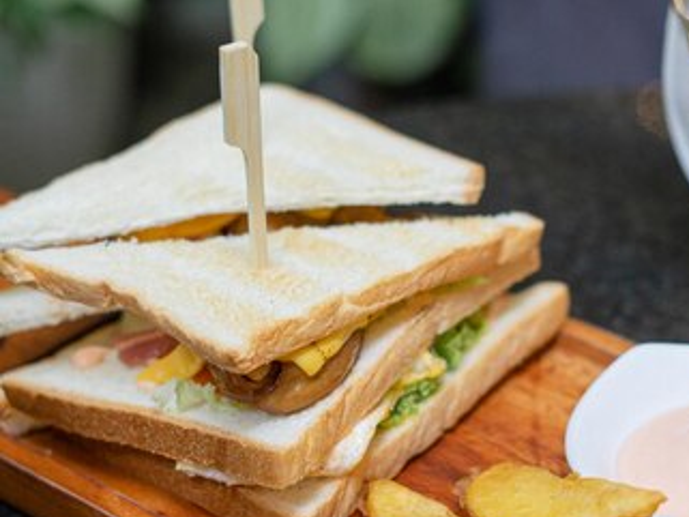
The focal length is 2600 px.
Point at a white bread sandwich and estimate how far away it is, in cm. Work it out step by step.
Location: (378, 442)
Opposite edges: (211, 511), (567, 309)
Apparent size = √((567 - 211)² + (511 - 309)²) = 409 px
Actual size ≈ 10.7 cm
Depth = focal length · actual size / apparent size = 2600 · 10.7 / 409 = 68.0 cm
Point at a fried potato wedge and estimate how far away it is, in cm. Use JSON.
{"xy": [556, 511], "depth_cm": 61.2}
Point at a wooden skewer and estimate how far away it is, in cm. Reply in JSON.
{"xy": [245, 80], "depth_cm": 62.8}
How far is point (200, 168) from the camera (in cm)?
72.0
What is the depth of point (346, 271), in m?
0.673
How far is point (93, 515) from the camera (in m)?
0.663
